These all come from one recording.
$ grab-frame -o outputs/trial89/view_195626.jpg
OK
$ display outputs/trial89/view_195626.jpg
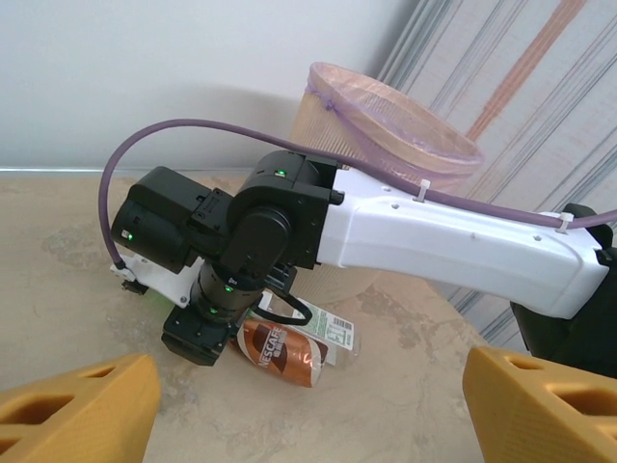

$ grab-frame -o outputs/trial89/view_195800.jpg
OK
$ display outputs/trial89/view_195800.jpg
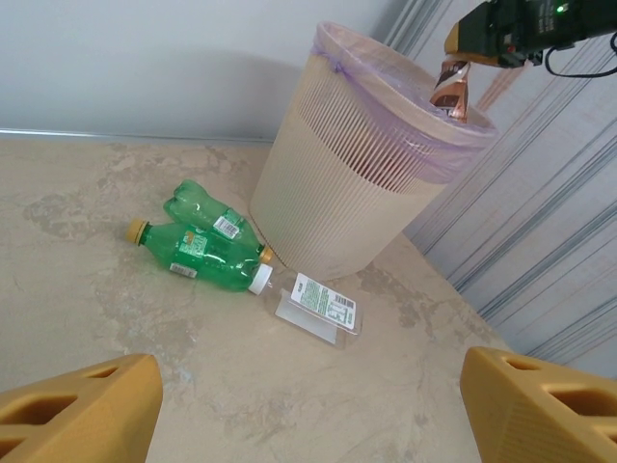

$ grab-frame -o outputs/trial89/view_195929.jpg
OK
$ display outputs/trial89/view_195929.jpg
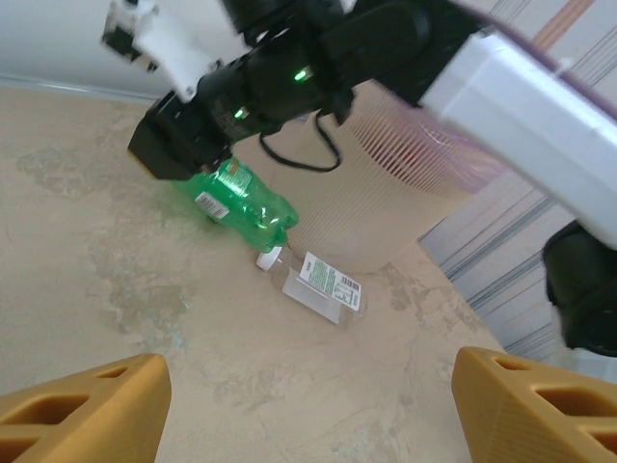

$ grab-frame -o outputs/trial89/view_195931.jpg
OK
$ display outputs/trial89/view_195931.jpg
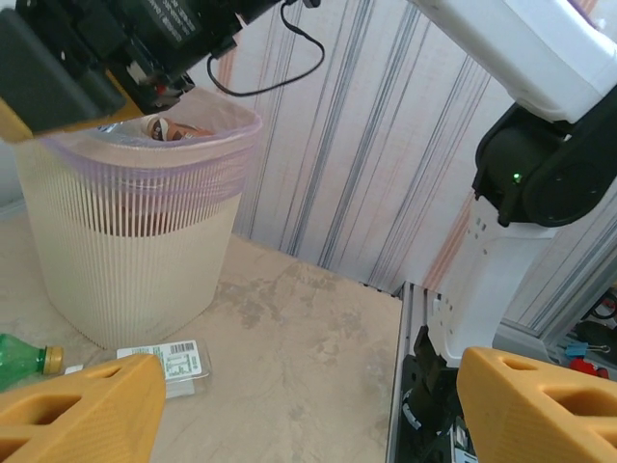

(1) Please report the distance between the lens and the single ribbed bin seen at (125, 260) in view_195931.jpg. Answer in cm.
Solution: Approximately 40.0 cm
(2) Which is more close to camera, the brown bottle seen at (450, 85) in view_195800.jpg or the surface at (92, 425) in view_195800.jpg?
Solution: The surface at (92, 425) in view_195800.jpg
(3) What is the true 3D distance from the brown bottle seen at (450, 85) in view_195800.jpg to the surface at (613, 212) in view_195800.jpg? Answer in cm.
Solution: Approximately 39.7 cm
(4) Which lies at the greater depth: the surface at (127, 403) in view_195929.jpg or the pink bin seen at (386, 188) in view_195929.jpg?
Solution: The pink bin seen at (386, 188) in view_195929.jpg
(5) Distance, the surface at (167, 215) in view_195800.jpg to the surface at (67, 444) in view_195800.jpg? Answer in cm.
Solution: Approximately 50.7 cm
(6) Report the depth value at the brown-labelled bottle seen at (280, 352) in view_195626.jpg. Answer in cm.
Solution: Approximately 44.0 cm
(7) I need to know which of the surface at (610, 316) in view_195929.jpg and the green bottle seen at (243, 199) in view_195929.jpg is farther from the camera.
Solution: The green bottle seen at (243, 199) in view_195929.jpg
